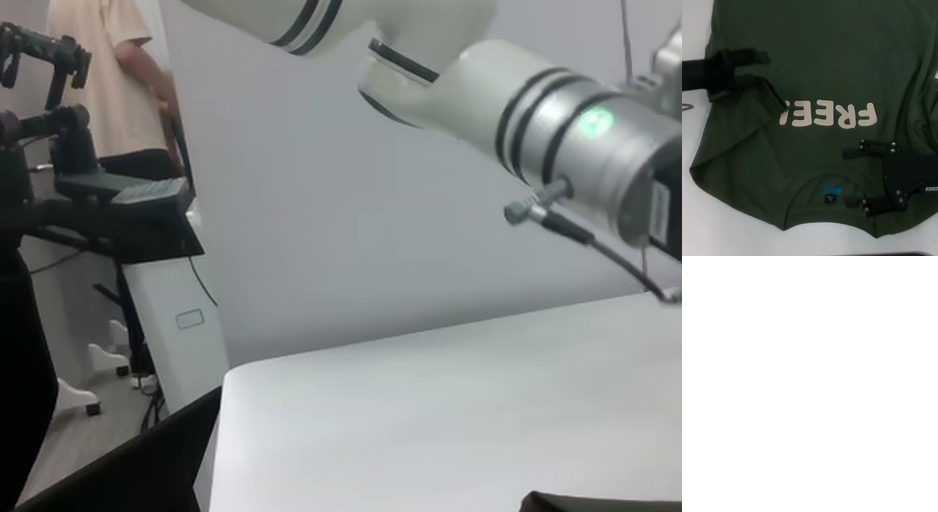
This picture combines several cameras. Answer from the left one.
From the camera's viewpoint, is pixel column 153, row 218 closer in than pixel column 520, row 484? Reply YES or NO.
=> NO
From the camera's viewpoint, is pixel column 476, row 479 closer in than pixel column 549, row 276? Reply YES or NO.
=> YES
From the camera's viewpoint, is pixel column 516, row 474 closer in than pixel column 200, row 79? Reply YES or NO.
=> YES
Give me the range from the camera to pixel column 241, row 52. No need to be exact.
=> 81 cm
